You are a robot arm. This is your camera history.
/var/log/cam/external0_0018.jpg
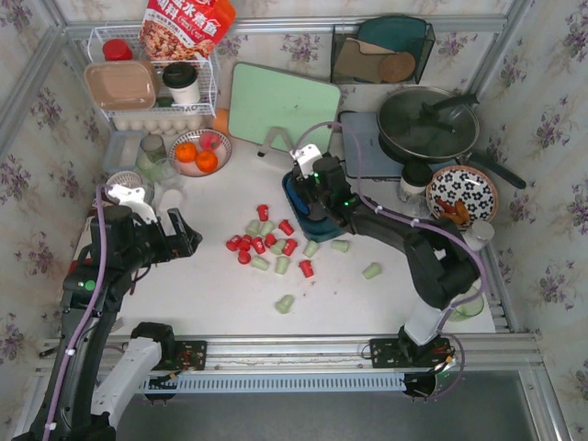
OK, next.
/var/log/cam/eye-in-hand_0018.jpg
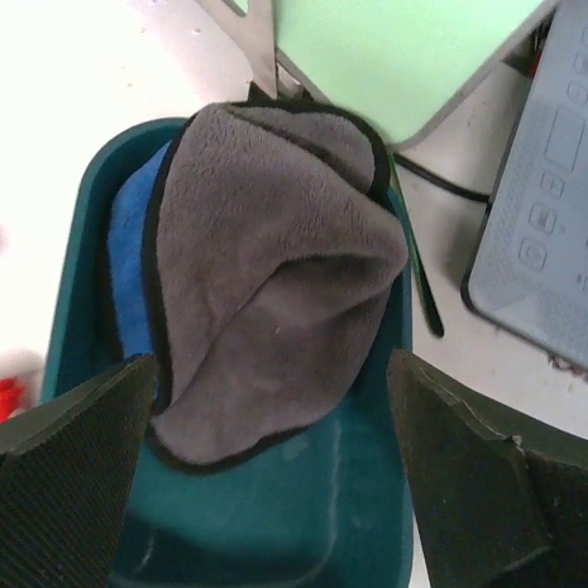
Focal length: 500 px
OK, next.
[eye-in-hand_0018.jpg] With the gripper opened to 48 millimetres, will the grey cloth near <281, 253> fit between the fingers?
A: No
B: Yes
A
